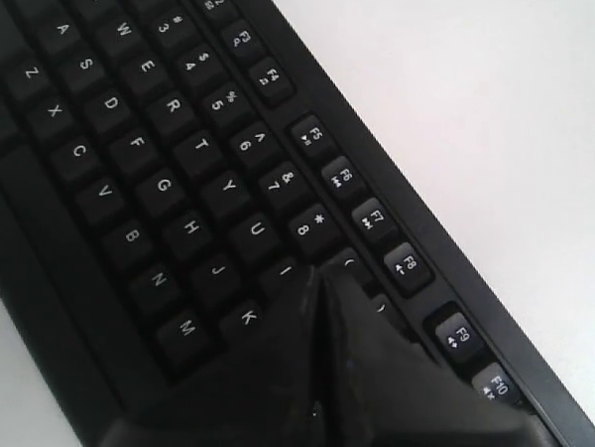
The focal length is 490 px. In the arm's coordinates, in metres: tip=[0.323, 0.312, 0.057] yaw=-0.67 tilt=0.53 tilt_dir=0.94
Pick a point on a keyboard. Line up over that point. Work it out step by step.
Keyboard: pixel (185, 159)
Spot straight below the gripper: (317, 311)
Error right in the picture ≈ -0.049 m
Error up in the picture ≈ 0.053 m
Picture right, in the arm's axes = (cos(yaw), sin(yaw)) = (cos(-0.67), sin(-0.67)) = (0.784, -0.621)
Picture up, in the arm's axes = (-sin(yaw), cos(yaw)) = (0.621, 0.784)
Move = error right × picture right + error up × picture up = -0.049 × (0.784, -0.621) + 0.053 × (0.621, 0.784) = (-0.006, 0.072) m
New position = tip + move = (0.323, 0.312) + (-0.006, 0.072) = (0.317, 0.384) m
Length of the move = √((-0.006)² + 0.072²) = 0.072 m
Lined up before moving (within 0.02 m)? 0.072 ≥ 0.02, so no
